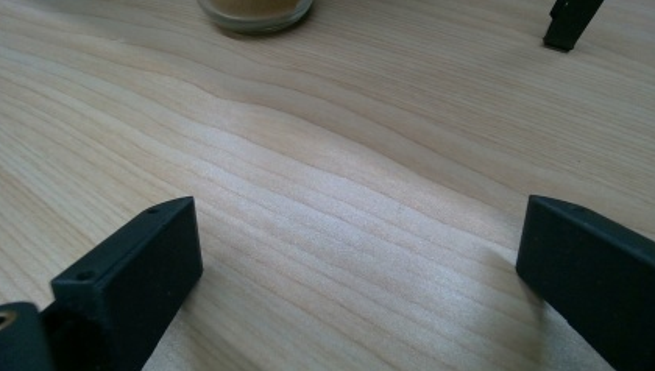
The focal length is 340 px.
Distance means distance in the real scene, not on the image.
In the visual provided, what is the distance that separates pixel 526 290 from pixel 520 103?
0.076 meters

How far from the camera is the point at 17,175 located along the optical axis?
4.19 inches

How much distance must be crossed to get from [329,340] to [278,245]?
0.028m

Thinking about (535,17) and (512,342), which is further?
(535,17)

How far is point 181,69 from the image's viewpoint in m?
0.139

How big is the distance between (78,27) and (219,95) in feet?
0.285

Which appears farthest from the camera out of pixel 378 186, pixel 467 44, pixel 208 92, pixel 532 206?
pixel 467 44

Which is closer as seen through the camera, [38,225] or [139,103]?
[38,225]

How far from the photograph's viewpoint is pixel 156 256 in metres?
0.062

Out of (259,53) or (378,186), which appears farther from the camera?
(259,53)

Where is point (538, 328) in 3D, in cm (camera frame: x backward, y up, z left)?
(-8.3, -3.5, -5.2)

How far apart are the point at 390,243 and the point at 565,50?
129 millimetres

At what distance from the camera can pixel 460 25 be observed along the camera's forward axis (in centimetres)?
16.3

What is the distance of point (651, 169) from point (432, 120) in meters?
0.073

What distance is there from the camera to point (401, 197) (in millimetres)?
105

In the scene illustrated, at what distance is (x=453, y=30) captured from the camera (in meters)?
0.160

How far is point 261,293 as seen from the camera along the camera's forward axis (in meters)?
0.087

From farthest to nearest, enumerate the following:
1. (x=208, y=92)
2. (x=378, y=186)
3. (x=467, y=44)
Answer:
1. (x=467, y=44)
2. (x=208, y=92)
3. (x=378, y=186)

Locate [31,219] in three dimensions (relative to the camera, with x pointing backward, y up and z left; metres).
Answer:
(-0.098, -0.010, 0.086)

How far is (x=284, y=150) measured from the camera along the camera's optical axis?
0.377 ft

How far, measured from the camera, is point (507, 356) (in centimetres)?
7.9

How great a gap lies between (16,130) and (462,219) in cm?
15.3

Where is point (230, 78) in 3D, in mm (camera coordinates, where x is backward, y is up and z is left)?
(-136, 43, 39)
